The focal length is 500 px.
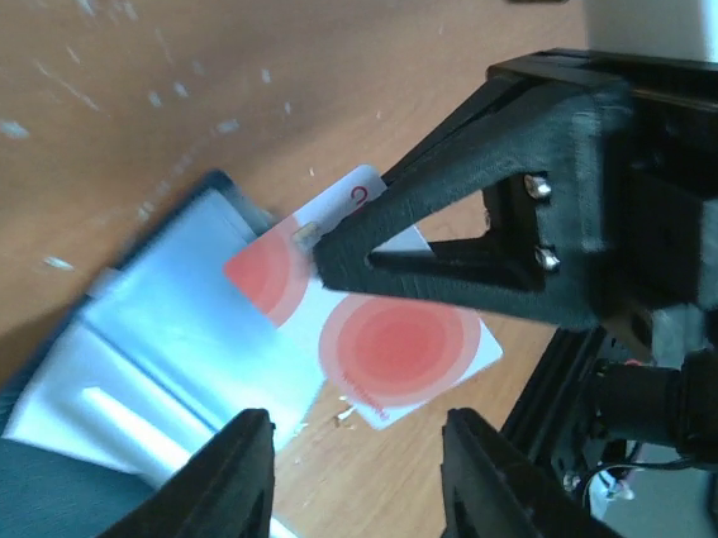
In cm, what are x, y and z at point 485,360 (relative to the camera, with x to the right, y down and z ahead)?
(4.3, 3.1, 17.0)

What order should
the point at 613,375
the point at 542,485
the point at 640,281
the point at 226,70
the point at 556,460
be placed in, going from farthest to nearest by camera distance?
the point at 613,375 → the point at 556,460 → the point at 226,70 → the point at 640,281 → the point at 542,485

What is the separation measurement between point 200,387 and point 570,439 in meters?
0.32

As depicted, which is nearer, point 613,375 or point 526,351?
point 526,351

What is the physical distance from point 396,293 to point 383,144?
15.9 centimetres

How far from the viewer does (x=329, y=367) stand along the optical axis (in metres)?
0.16

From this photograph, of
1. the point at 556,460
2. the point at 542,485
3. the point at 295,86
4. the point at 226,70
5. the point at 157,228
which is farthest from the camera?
the point at 556,460

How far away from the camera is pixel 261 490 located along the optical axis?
0.282ft

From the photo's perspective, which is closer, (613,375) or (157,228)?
(157,228)

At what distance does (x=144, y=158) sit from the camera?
19.1 cm

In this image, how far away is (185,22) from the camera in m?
0.21

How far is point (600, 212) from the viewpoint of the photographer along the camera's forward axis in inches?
4.95

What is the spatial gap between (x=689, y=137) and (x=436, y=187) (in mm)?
57

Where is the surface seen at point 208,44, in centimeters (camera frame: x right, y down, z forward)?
(-6.6, -9.8, 21.2)

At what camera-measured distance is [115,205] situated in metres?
0.18

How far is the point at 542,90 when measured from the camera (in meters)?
0.13

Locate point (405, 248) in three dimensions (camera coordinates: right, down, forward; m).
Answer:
(0.014, -0.006, 0.150)

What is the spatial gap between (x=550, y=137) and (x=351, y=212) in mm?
57

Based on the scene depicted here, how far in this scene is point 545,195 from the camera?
0.13 meters

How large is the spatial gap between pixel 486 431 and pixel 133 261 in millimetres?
148

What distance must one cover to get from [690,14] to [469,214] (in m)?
0.23

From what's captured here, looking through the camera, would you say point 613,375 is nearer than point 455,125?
No

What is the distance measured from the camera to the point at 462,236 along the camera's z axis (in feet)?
1.10
